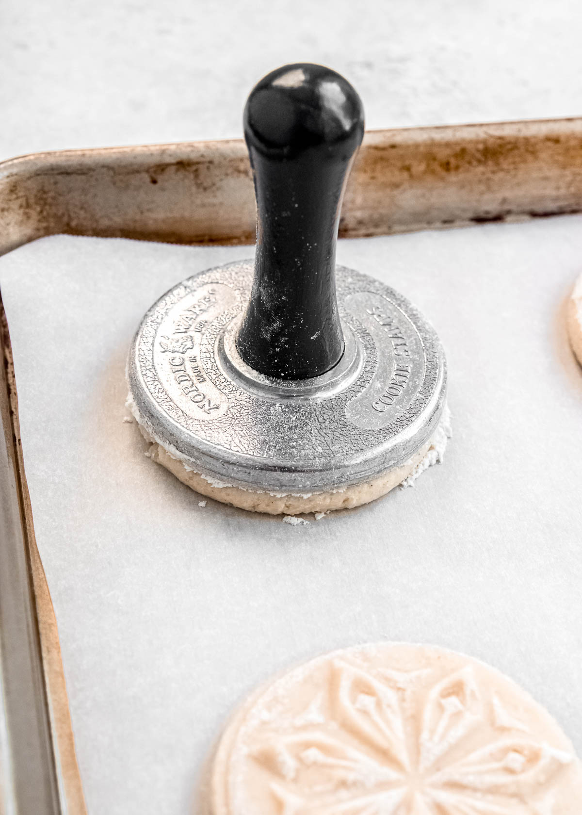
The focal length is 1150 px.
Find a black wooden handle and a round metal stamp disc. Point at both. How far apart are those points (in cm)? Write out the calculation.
Black wooden handle: pixel (298, 218), depth ≈ 24.8 cm
Round metal stamp disc: pixel (287, 410), depth ≈ 27.0 cm
Offset in the image plane ≈ 4.2 cm
Depth offset = 27.0 − 24.8 = 2.2 cm
Total distance = √(offset in the image plane² + depth offset²) = √(4.2² + 2.2²) = 4.7 cm
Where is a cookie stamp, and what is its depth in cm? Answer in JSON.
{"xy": [291, 332], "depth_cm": 26.8}
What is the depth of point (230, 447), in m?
0.26
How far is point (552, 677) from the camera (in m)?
0.25
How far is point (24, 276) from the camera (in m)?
0.31
